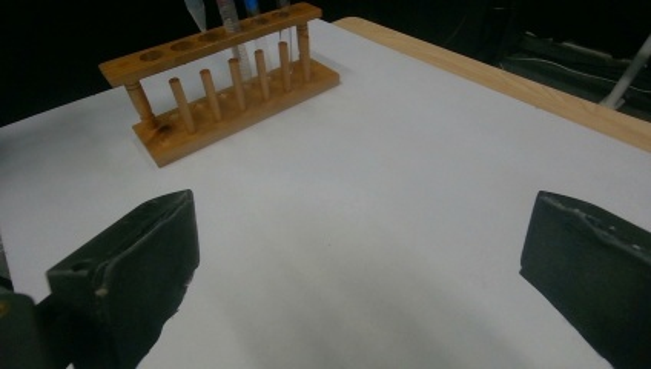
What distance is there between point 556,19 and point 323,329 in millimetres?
2224

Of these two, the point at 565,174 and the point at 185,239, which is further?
the point at 565,174

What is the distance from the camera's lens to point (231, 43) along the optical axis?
0.341 m

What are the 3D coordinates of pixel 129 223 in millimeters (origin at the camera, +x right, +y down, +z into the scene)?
(-42, 8, 71)

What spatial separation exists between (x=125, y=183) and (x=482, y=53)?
1.645m

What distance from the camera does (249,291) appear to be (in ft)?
0.780

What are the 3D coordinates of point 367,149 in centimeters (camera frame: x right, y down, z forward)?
(4.4, -3.5, 34.1)

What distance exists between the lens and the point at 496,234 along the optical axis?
0.265m

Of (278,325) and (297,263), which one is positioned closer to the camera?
(278,325)

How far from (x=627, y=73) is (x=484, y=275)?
158.2 centimetres

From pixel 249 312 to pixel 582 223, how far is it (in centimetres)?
20.5

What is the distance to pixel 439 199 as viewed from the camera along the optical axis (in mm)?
293

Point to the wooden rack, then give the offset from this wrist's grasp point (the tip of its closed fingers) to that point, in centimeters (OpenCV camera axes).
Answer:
(231, 99), offset (-11.7, -10.5, 27.3)

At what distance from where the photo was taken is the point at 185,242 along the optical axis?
8.0 cm

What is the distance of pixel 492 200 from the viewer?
11.41 inches

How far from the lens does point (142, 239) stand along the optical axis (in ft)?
0.213

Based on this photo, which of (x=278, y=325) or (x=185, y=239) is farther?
(x=278, y=325)

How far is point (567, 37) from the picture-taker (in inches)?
70.43
